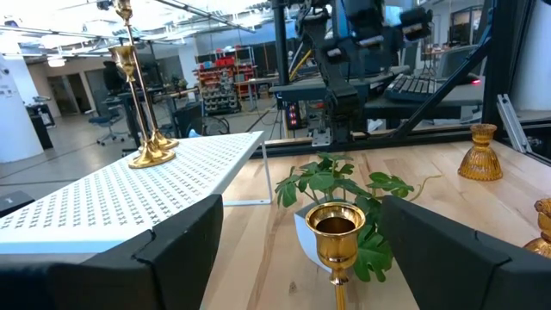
Which way, left or right, should the brass candle stick holder seen at x=336, y=219 be dragged across the image to reach the stemmed holder seen at x=165, y=143? Return JSON. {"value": "left"}
does moving the stemmed holder seen at x=165, y=143 to the brass candle stick holder seen at x=336, y=219 mean bringing it closer to the camera or farther from the camera? Return JSON. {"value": "closer"}
Moving the brass candle stick holder seen at x=336, y=219 toward the stemmed holder seen at x=165, y=143: up or down, as seen in the picture? Return JSON. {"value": "up"}
